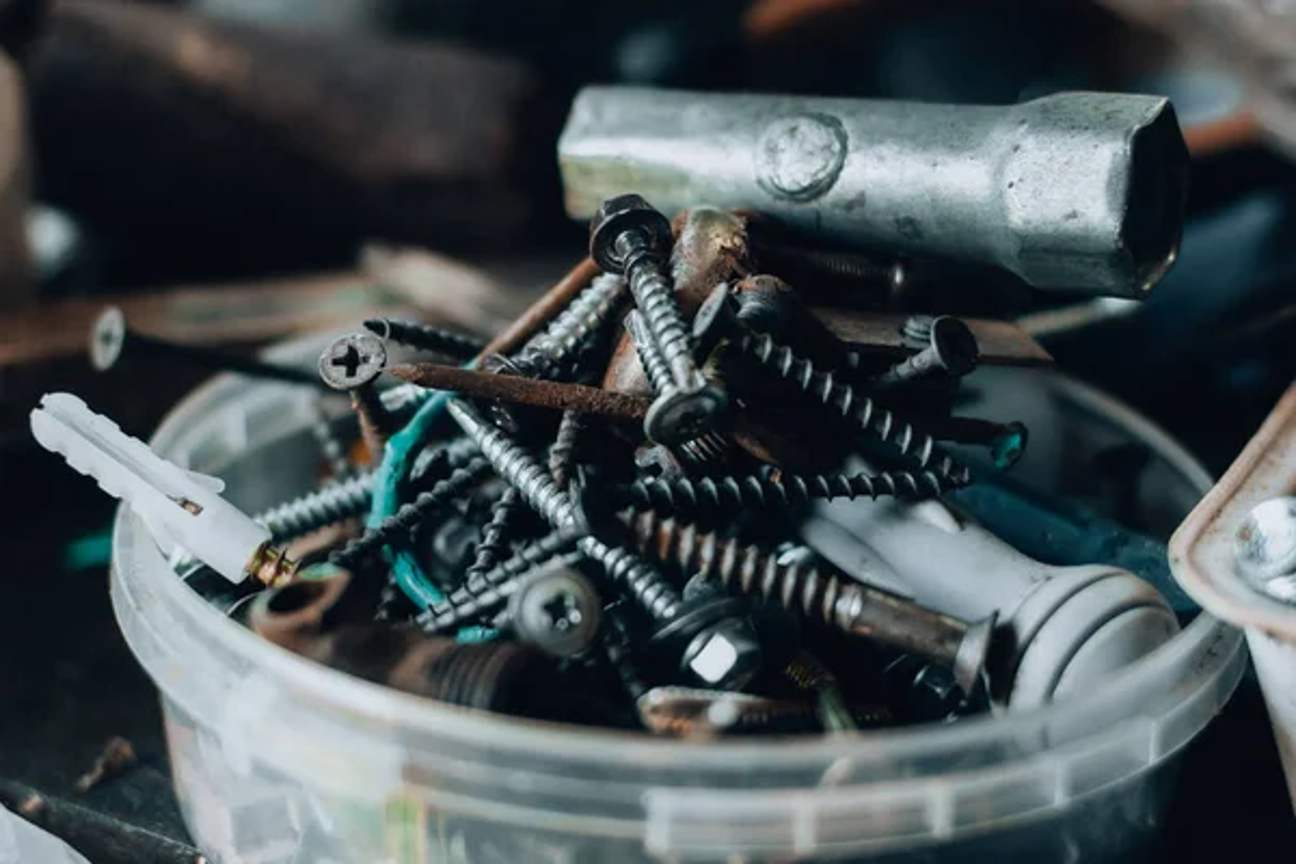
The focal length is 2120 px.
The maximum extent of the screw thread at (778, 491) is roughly 0.046 m.
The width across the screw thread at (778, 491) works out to 0.003 m.
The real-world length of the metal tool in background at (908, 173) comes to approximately 0.085 m.
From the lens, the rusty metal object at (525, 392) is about 0.272 m away.
